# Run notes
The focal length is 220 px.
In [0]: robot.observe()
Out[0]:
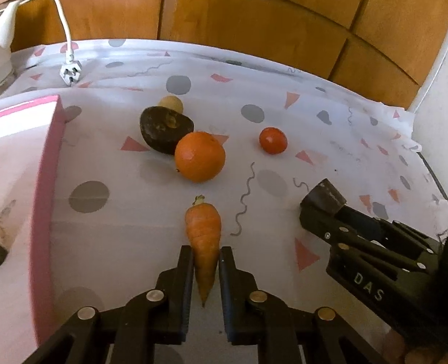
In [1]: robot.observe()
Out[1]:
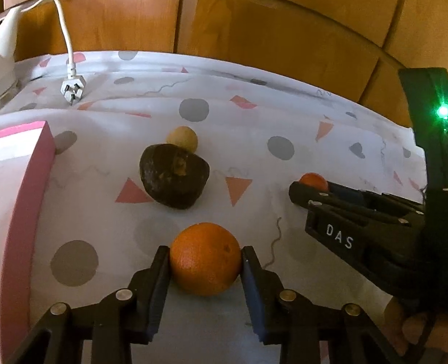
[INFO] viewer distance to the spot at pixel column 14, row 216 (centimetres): 7.9
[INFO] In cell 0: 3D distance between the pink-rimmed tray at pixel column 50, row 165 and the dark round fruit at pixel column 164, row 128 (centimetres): 9.7
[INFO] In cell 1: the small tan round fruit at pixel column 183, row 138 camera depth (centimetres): 17.9
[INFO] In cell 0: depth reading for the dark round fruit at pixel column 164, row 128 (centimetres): 17.6
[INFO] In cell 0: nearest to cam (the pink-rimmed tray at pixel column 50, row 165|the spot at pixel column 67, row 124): pink-rimmed tray at pixel column 50, row 165
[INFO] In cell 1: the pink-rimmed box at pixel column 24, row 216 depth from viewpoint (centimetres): 9.2
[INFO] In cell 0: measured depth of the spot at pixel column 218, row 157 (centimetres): 16.8
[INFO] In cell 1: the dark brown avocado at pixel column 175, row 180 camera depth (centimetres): 13.9
